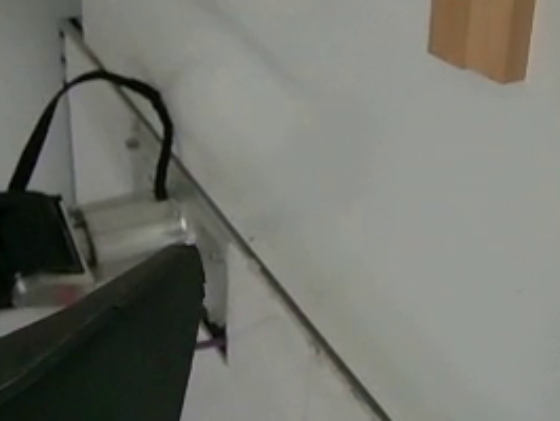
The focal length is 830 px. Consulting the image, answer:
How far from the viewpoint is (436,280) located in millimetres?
415

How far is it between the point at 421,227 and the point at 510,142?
88 mm

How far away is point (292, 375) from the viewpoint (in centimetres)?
59.5

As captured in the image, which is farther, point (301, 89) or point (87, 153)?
point (87, 153)

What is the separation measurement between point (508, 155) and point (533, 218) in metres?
0.03

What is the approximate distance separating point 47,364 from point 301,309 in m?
0.48

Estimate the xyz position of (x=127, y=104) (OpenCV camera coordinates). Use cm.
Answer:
(-13.6, -9.7, 79.1)

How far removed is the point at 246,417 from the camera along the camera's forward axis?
702 millimetres

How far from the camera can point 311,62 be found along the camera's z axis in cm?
47.6

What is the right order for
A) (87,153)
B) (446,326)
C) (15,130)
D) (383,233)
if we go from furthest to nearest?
(15,130) > (87,153) > (383,233) > (446,326)

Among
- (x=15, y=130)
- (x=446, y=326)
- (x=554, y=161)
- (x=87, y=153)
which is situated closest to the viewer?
(x=554, y=161)

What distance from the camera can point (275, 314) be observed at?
59.8 cm

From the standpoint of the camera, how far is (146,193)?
0.73 meters

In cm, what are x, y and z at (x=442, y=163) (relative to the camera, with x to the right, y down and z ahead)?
(7.7, -2.2, 38.7)

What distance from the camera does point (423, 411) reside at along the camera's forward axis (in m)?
0.46

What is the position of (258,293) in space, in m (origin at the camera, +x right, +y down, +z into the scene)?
(-0.013, 0.058, 0.613)

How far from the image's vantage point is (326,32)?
0.45 meters

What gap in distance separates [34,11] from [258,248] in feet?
1.60

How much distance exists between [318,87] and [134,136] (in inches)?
13.46

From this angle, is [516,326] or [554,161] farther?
[516,326]

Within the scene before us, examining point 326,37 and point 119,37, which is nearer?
point 326,37

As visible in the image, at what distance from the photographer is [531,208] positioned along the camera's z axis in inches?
13.28

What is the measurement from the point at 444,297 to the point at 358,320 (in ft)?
0.32
